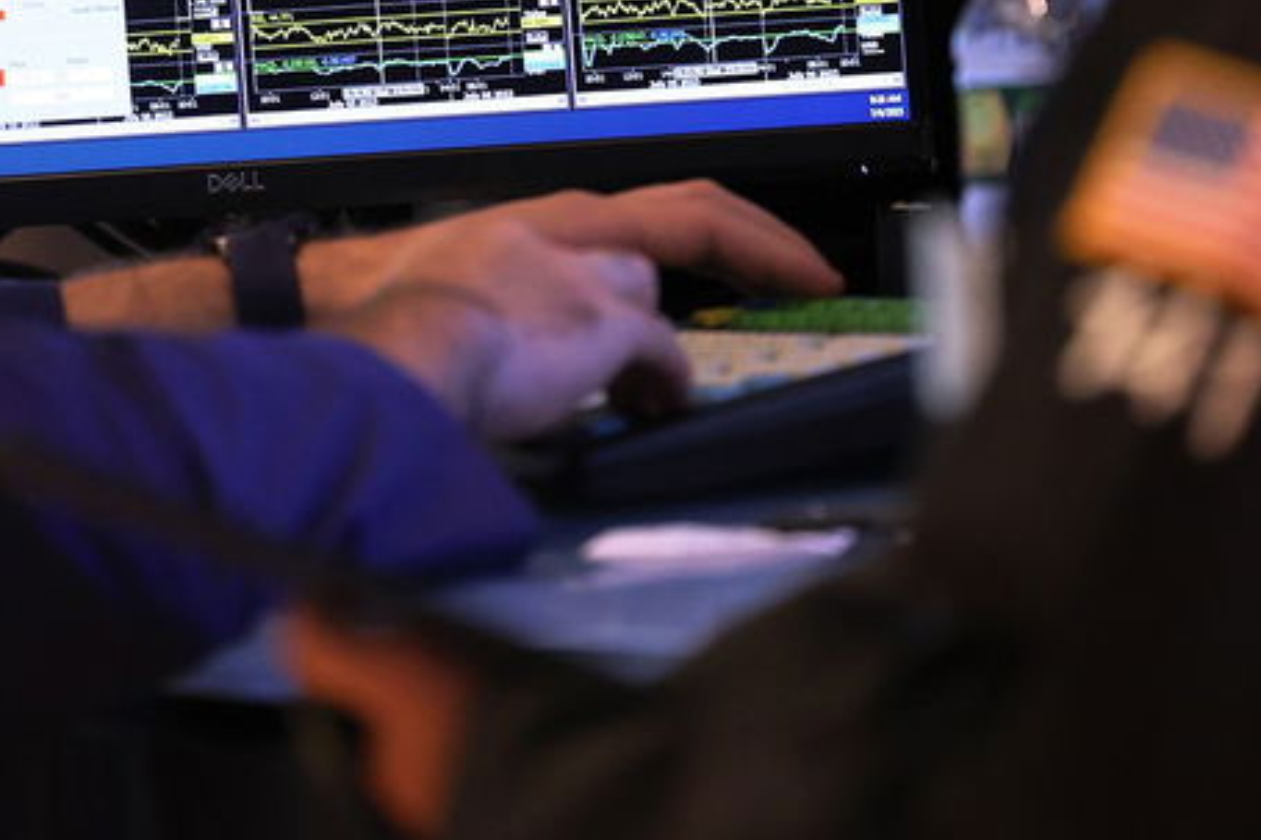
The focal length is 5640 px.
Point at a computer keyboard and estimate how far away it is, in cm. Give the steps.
Pixel: (746, 422)
Opposite edges: (522, 478), (913, 378)
Apparent size = √((913 − 522)² + (478 − 378)²) = 404 px
True size ≈ 14.7 cm
Distance from the camera = focal length × true size ÷ apparent size = 5640 × 14.7 ÷ 404 = 205.2 cm
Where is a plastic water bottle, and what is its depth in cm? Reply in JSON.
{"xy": [999, 112], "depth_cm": 244.5}
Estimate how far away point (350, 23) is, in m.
2.657
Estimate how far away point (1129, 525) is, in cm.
140.3
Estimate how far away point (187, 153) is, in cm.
267.1
